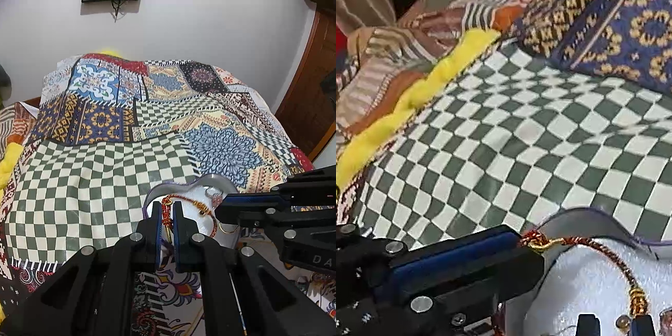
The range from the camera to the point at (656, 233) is 17.4 cm.
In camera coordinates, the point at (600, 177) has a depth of 21.0 cm.
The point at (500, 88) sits 29.8 cm from the camera.
